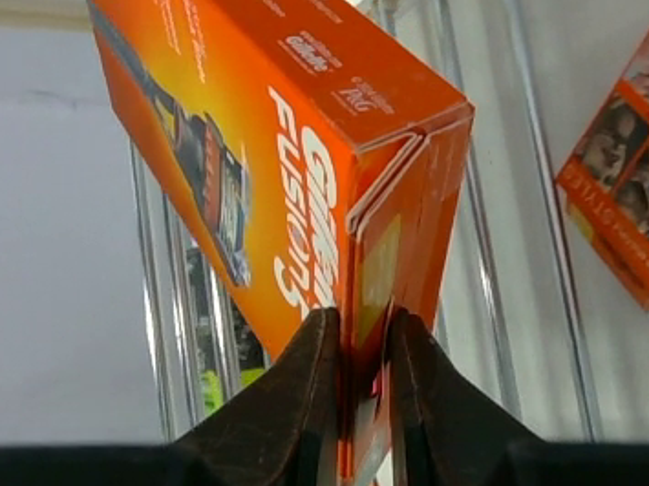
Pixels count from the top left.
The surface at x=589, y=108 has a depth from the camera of 369 mm.
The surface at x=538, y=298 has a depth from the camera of 415 mm.
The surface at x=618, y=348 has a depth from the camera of 367 mm.
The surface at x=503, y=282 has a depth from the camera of 440 mm.
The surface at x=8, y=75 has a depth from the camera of 863 mm.
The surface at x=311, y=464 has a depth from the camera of 70 mm.
